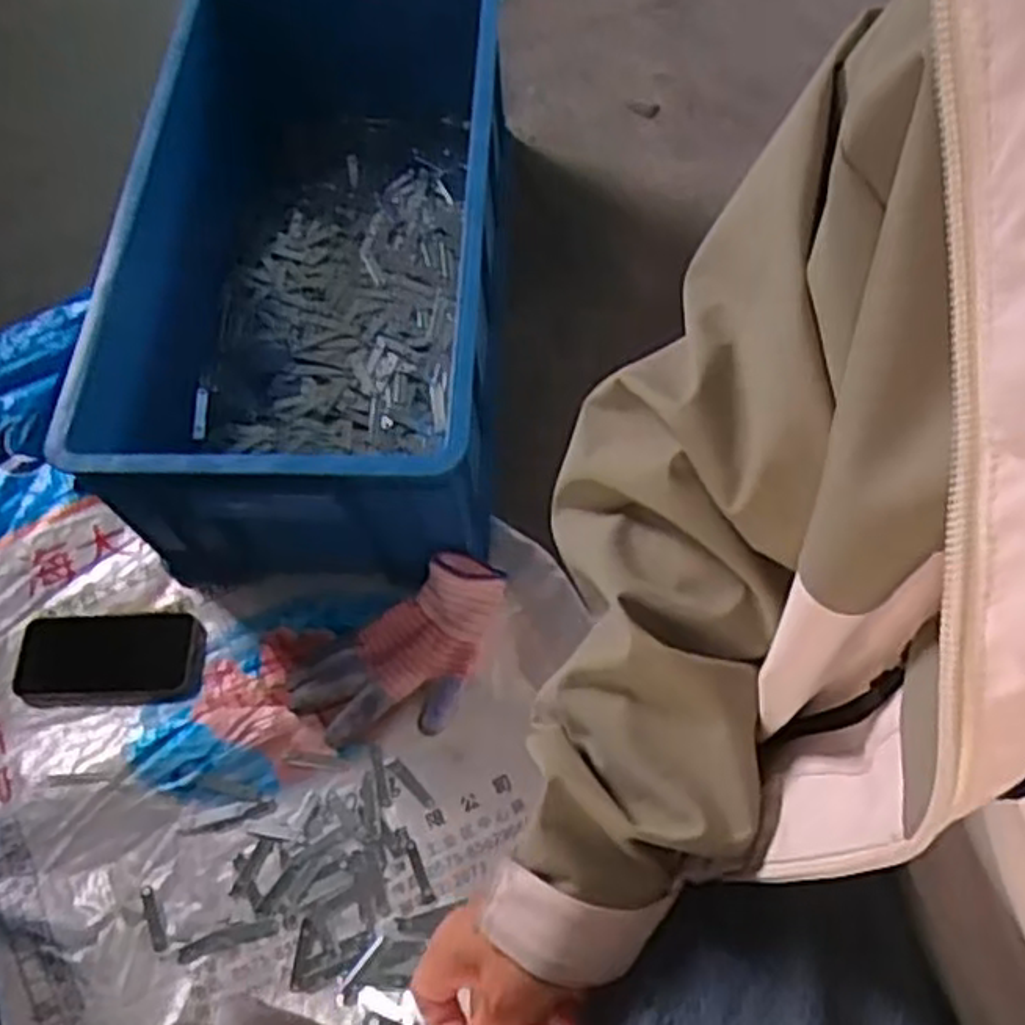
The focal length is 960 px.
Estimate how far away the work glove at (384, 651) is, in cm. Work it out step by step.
Opposite edges: (323, 739), (505, 586)
Actual size parallel to the image plane ~ 19.2 cm
Apparent size = sqrt((505 - 323)**2 + (739 - 586)**2) = 238 px
Distance from the camera = focal length * actual size / apparent size = 960 * 19.2 / 238 = 77.4 cm
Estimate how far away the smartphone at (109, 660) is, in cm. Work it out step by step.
Opposite edges: (15, 665), (205, 656)
Actual size parallel to the image plane ~ 16.2 cm
Apparent size = sqrt((205 - 15)**2 + (665 - 656)**2) = 190 px
Distance from the camera = focal length * actual size / apparent size = 960 * 16.2 / 190 = 81.9 cm
